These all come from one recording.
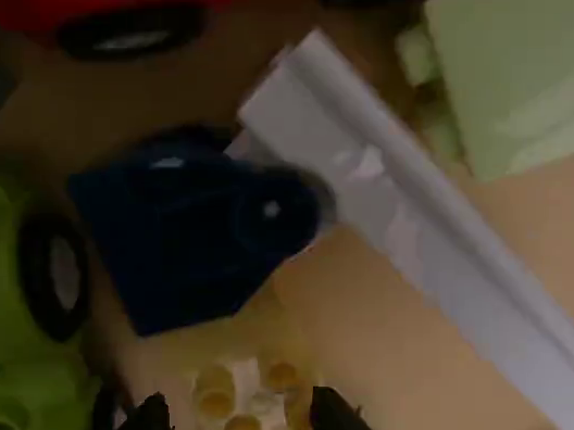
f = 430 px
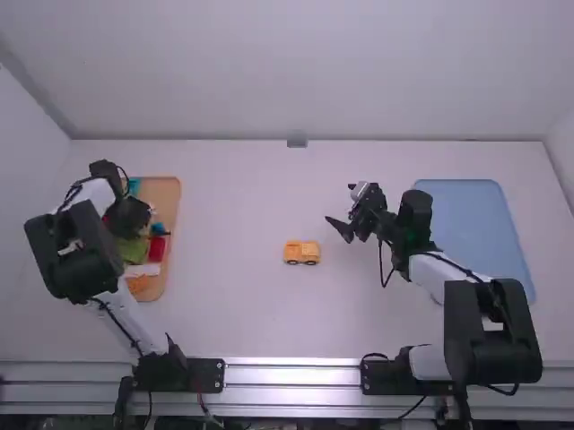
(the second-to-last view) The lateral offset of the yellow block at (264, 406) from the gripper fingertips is 0.5 centimeters right.
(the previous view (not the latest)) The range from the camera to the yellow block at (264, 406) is 10.1 centimeters.
